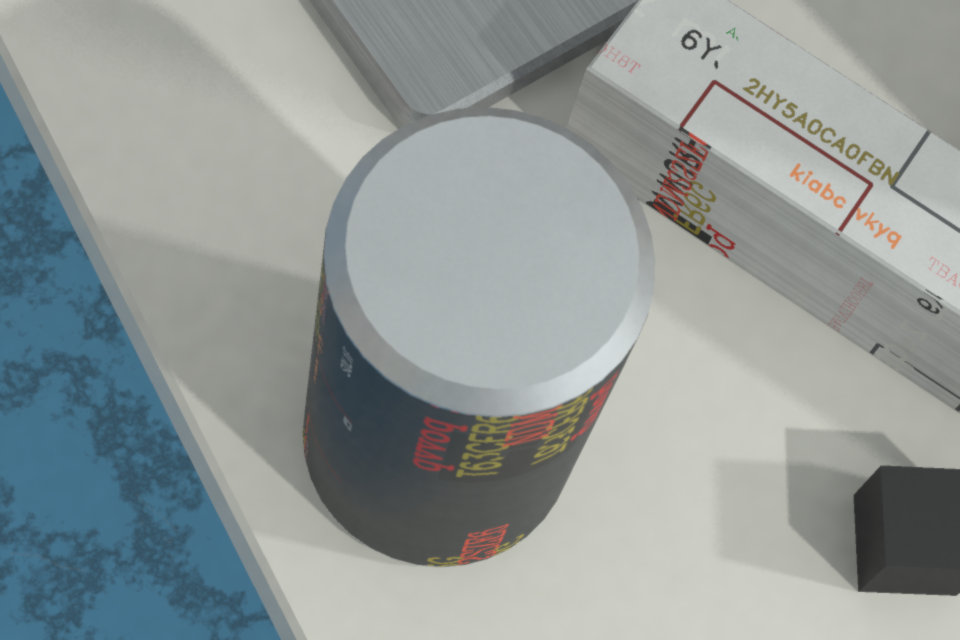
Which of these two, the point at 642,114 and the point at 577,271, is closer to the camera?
the point at 577,271

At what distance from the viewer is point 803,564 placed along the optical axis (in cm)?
55.2

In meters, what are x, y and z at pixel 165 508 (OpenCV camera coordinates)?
(-0.168, 0.101, 1.197)

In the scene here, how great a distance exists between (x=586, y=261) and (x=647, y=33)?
0.408 ft

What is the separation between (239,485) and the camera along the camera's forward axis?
54.3cm

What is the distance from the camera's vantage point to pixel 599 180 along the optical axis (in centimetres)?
44.7

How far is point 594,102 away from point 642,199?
0.037 meters

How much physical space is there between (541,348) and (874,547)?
143mm

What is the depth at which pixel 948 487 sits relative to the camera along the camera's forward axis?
0.536 metres

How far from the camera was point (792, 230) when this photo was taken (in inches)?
21.52

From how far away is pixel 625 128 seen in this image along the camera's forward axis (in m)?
0.556

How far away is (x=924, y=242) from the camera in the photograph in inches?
21.11

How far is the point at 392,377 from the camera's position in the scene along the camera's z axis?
1.415 feet

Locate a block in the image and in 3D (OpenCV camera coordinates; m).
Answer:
(908, 531), at (0.102, 0.050, 0.531)

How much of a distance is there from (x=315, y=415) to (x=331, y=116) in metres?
0.108

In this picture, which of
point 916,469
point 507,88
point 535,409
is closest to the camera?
point 535,409

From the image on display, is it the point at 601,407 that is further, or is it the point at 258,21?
the point at 258,21

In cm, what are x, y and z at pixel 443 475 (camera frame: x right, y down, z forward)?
(-0.8, 3.3, 46.9)
